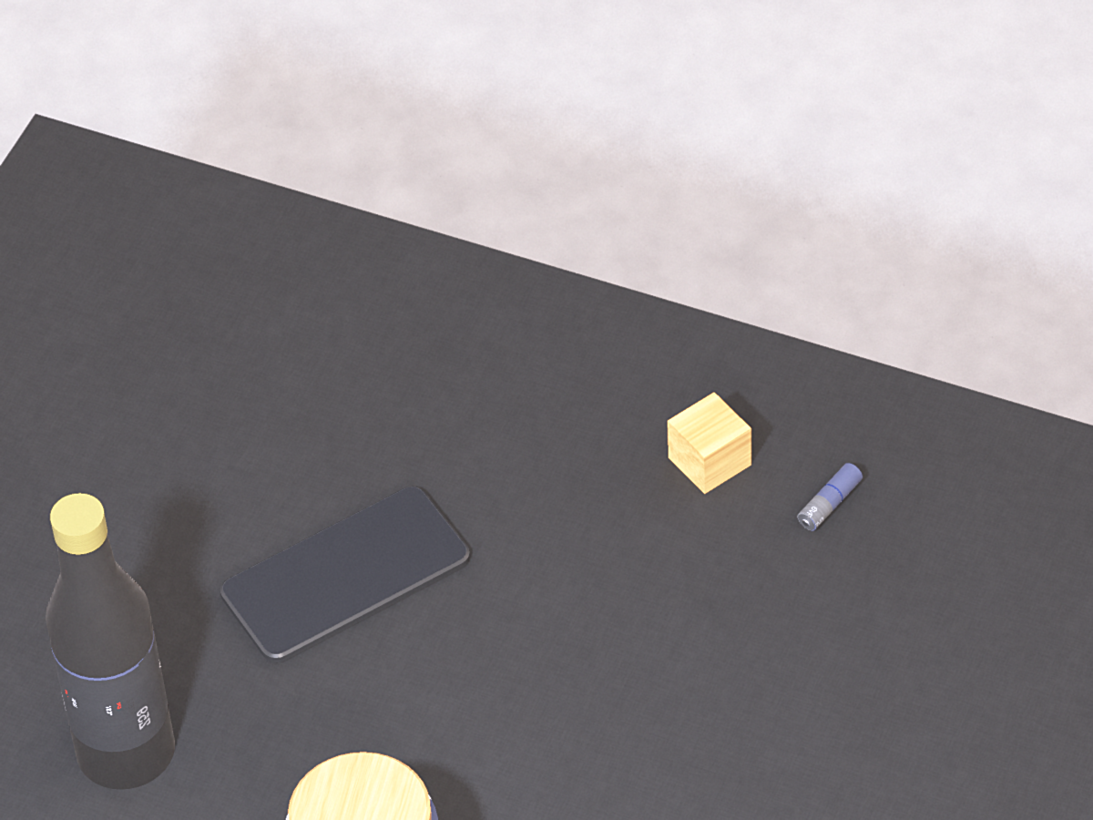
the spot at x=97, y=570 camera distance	7.7 feet
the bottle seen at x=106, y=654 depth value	7.8 feet
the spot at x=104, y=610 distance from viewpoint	7.8 feet
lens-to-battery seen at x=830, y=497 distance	8.5 feet
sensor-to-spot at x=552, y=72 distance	13.6 feet
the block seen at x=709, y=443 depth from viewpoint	8.5 feet
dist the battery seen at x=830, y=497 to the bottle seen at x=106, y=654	1.6 feet
